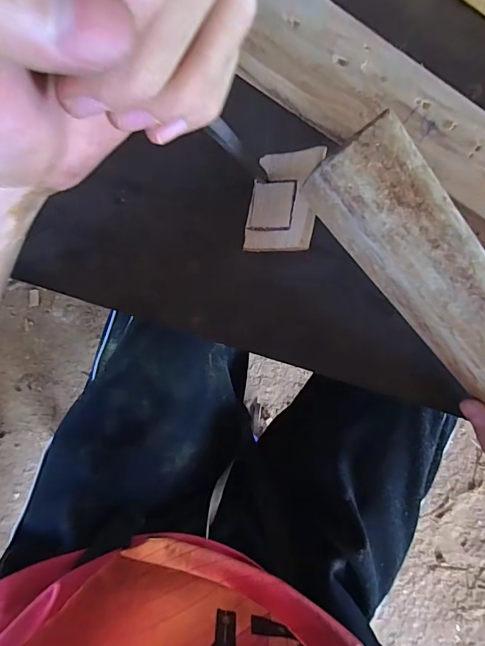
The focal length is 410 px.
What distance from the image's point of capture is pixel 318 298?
0.268 meters

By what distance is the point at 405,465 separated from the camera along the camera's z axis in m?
0.409

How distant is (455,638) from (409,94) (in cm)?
126.4

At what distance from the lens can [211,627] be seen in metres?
0.284

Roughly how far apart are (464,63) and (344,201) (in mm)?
184

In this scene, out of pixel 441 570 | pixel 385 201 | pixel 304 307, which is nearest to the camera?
pixel 385 201

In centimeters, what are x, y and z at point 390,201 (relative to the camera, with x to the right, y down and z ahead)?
(6.8, -5.6, 18.9)

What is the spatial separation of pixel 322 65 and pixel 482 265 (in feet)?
0.491

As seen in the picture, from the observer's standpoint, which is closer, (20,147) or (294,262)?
(20,147)

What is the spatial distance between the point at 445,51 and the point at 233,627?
1.380 ft

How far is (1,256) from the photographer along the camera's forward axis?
18.2cm

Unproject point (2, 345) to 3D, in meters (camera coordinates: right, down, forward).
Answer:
(-0.533, 0.049, 0.925)

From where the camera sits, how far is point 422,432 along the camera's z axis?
0.407 m

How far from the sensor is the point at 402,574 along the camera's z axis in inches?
40.31

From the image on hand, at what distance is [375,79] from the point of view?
0.247 metres

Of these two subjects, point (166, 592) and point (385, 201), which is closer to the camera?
point (385, 201)

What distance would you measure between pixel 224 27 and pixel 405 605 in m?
1.241

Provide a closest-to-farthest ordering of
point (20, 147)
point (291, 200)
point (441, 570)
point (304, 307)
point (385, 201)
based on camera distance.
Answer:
point (20, 147), point (385, 201), point (291, 200), point (304, 307), point (441, 570)

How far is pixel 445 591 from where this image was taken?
3.366ft

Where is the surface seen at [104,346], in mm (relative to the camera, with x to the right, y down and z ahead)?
(-137, 23, 410)

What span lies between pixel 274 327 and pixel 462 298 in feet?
0.365

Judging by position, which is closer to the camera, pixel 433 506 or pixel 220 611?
pixel 220 611

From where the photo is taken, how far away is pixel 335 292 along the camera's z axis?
0.879 ft
